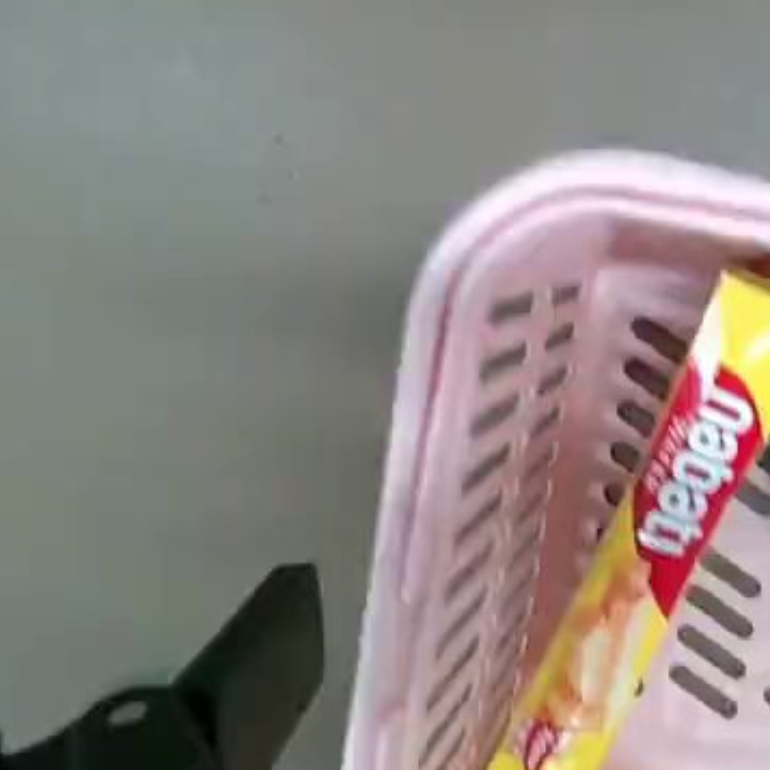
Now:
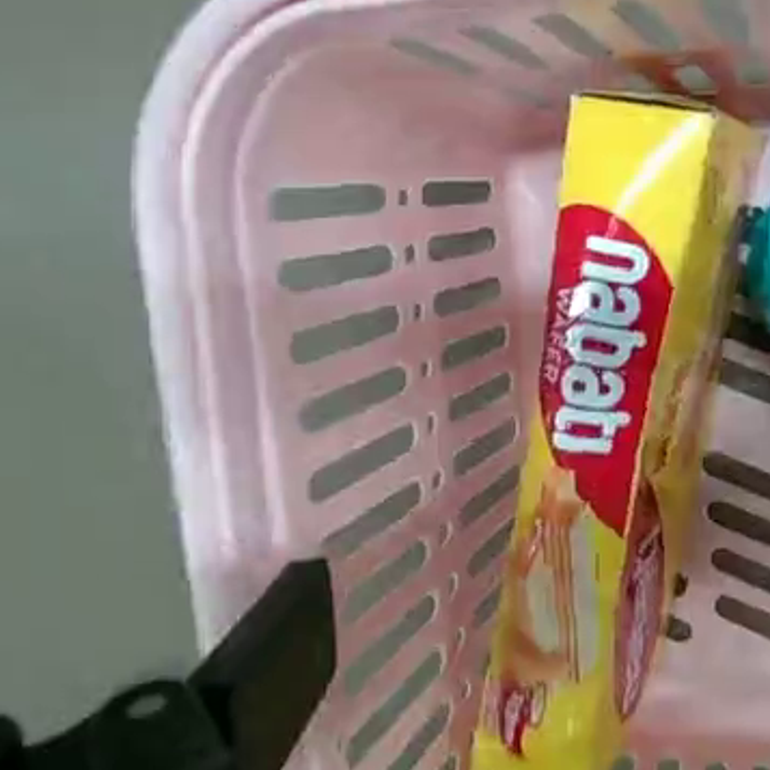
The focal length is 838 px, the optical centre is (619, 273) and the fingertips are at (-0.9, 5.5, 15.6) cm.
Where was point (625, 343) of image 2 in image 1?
[716, 475]
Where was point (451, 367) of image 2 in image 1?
[532, 440]
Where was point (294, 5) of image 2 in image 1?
[602, 197]
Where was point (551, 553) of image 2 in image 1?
[612, 624]
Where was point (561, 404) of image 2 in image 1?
[654, 509]
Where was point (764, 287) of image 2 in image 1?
out of view
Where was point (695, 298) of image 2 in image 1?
[764, 444]
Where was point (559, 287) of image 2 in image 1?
[676, 419]
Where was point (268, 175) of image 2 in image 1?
[498, 291]
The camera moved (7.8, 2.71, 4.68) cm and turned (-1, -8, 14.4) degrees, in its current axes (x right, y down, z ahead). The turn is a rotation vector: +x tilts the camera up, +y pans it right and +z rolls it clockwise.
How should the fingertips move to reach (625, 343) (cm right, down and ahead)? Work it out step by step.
Same point in image 1: (716, 475)
Lens distortion: small
Without the rotation = (716, 475) rotated by (1, 8, -14.4) degrees = (883, 420)
Parallax in x = 883 - 625 = 258 px
Pixels from centre = 883 - 619 = 264 px
Depth = (focal length * move right - pixels from centre * move ahead) / parallax = (838 * 7.8 - 264 * 4.68) / 258 = (6536.4 - 1235.52) / 258 = 5300.88 / 258 = 20.5 cm
Right of the camera = (x - centre x) * depth / focal length = (625 - 619) * 20.5 / 838 = 0.1 cm
Down from the camera = (y - centre y) * depth / focal length = (343 - 273) * 20.5 / 838 = 1.7 cm
From the fingertips = (right, down, depth) - fingertips = (0.1, 1.7, 20.5) - (-0.9, 5.5, 15.6) = (1.0, -3.8, 4.9) cm
If I closed now, would that point be between the fingertips? no
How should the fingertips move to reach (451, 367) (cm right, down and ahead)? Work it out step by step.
Same point in image 1: (532, 440)
Lens distortion: small
Without the rotation = (532, 440) rotated by (1, 8, -14.4) degrees = (690, 426)
Parallax in x = 690 - 451 = 239 px
Pixels from centre = 690 - 619 = 71 px
Depth = (focal length * move right - pixels from centre * move ahead) / parallax = (838 * 7.8 - 71 * 4.68) / 239 = (6536.4 - 332.28) / 239 = 6204.12 / 239 = 26.0 cm
Right of the camera = (x - centre x) * depth / focal length = (451 - 619) * 26.0 / 838 = -5.2 cm
Down from the camera = (y - centre y) * depth / focal length = (367 - 273) * 26.0 / 838 = 2.9 cm
From the fingertips = (right, down, depth) - fingertips = (-5.2, 2.9, 26.0) - (-0.9, 5.5, 15.6) = (-4.3, -2.6, 10.4) cm
If I closed now, would that point be between the fingertips? no
